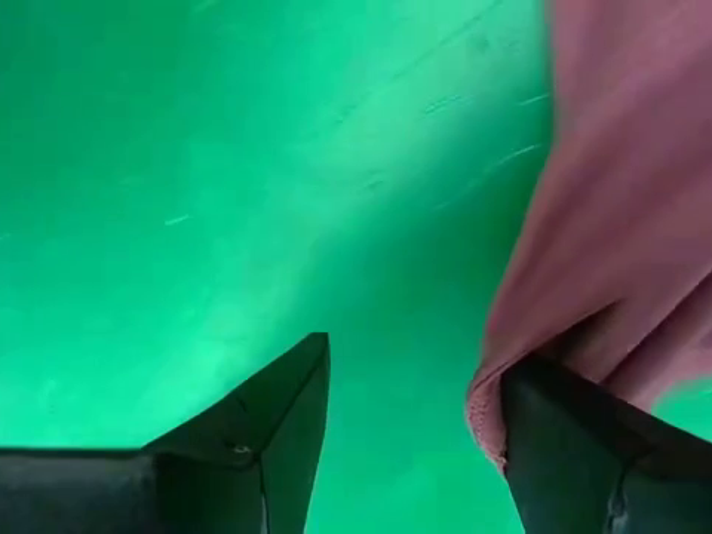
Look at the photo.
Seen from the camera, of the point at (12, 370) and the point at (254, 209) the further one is the point at (12, 370).
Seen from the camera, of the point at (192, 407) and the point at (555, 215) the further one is the point at (192, 407).
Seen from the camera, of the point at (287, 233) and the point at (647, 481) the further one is the point at (287, 233).
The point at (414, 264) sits 126 mm from the camera.
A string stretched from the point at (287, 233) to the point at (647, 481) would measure 100 mm.
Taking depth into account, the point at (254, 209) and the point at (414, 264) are 47 mm apart.
